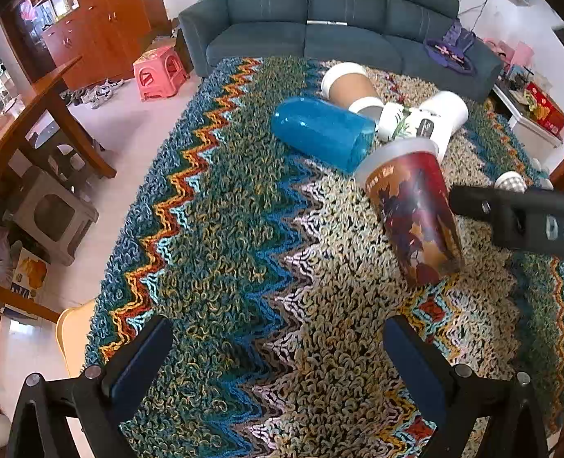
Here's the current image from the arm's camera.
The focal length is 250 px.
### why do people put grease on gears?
grease cuts friction and wear between the teeth as they turn.

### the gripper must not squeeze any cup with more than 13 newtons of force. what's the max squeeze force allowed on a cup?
the limit is 13 newtons.

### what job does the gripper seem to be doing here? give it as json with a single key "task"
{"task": "picking up or moving cups"}

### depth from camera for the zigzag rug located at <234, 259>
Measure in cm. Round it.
About 22 cm.

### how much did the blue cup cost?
can't tell from the photo

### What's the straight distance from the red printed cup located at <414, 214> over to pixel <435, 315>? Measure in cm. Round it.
I get 10 cm.

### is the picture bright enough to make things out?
yes, it's lit well enough to see the scene clearly.

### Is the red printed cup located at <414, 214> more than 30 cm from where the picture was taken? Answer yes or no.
No.

